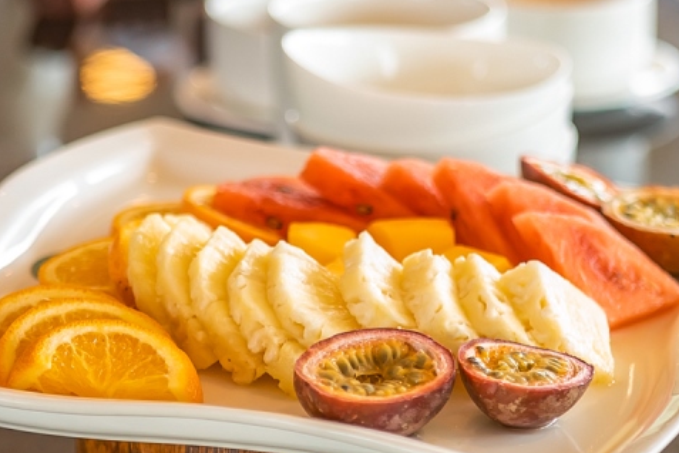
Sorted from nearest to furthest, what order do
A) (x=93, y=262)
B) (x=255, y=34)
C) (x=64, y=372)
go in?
(x=64, y=372) → (x=93, y=262) → (x=255, y=34)

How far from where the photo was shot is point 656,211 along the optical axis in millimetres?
864

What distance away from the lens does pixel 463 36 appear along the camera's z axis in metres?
1.11

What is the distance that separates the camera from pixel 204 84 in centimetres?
141

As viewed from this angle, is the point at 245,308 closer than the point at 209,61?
Yes

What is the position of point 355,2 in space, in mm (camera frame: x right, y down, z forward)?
(13, -181, 1217)

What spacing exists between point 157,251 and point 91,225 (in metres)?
0.16

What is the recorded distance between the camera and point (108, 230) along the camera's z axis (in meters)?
0.92

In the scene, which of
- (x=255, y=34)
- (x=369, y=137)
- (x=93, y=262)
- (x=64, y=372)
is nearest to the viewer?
(x=64, y=372)

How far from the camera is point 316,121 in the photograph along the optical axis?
1047mm

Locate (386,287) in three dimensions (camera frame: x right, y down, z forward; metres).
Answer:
(0.02, 0.03, 0.75)

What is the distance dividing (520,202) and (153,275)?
8.0 inches

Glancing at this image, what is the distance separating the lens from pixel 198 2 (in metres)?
1.84

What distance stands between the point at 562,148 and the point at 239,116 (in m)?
0.37

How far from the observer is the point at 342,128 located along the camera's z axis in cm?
103

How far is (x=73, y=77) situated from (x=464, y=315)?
915mm

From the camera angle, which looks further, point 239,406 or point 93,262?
point 93,262

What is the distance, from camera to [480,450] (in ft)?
2.20

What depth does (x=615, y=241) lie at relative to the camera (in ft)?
2.65

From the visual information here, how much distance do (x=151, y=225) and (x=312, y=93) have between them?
0.28 m

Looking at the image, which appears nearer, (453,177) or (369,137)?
(453,177)

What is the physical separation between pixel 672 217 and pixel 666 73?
0.62m

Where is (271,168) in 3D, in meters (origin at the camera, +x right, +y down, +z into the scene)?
(-0.04, -0.04, 0.97)
